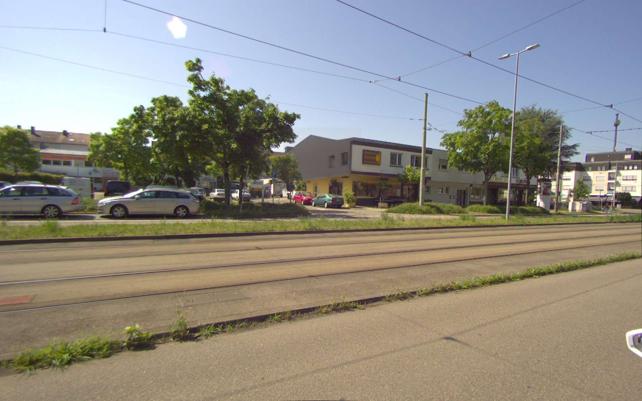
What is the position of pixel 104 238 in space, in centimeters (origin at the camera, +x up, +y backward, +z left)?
(-91, -881, 587)

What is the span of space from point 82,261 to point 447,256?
8.06 meters

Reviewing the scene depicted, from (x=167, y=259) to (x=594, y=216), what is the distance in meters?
29.5

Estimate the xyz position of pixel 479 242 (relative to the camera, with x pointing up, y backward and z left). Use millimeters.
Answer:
(-1255, -10889, -5162)

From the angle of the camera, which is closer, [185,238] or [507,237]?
[185,238]

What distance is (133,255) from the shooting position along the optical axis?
273 inches

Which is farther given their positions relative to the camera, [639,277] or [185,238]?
[185,238]

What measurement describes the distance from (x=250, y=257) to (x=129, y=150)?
37.9 metres

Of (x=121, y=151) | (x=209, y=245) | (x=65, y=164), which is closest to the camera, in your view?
(x=209, y=245)

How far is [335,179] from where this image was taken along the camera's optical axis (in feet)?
131

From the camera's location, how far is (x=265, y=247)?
8.65 meters

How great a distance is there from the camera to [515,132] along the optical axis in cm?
3780

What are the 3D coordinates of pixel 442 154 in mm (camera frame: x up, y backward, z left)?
(5878, -41183, -14941)

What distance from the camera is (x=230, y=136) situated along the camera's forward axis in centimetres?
2279

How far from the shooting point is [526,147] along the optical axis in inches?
1302

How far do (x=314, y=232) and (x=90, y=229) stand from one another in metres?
6.73

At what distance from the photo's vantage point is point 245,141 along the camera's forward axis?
74.3 feet

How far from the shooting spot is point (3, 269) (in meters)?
5.60

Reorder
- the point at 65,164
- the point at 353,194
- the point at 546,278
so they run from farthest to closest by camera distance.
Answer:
the point at 65,164, the point at 353,194, the point at 546,278

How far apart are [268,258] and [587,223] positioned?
69.7ft

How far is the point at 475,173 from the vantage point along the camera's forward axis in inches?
1759

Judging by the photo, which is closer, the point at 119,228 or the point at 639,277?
the point at 639,277

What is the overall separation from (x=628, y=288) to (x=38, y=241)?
496 inches
